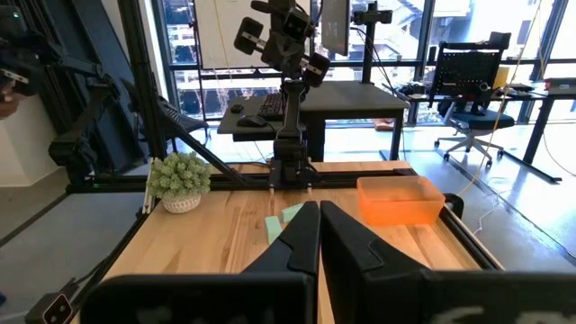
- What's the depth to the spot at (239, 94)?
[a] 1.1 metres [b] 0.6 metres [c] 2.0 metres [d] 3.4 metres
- d
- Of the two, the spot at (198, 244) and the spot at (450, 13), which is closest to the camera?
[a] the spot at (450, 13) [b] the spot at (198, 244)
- b
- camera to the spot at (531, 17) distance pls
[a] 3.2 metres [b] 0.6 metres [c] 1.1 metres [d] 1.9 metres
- a
